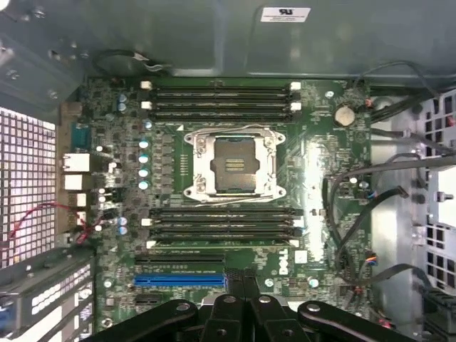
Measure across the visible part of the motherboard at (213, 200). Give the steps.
Physical size ~ 24.9 cm
Edge pixels: (74, 204), (324, 198)
Apparent size = sqrt((324 - 74)**2 + (204 - 198)**2) = 250 px
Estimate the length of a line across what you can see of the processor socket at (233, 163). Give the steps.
Physical size ~ 8.4 cm
Edge pixels: (193, 164), (275, 163)
Apparent size = sqrt((275 - 193)**2 + (164 - 163)**2) = 82 px
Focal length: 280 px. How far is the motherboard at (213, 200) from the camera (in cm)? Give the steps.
Distance from the camera = focal length * physical size / apparent size = 280 * 24.9 / 250 = 27.9 cm
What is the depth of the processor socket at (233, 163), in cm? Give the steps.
Distance from the camera = focal length * physical size / apparent size = 280 * 8.4 / 82 = 28.7 cm
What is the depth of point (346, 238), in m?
0.27
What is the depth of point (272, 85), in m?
0.29
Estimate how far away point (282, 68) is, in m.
0.27
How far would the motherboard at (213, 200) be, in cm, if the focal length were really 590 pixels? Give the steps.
Distance from the camera = focal length * physical size / apparent size = 590 * 24.9 / 250 = 58.8 cm
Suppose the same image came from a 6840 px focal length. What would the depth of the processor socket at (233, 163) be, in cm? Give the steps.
Distance from the camera = focal length * physical size / apparent size = 6840 * 8.4 / 82 = 700.7 cm
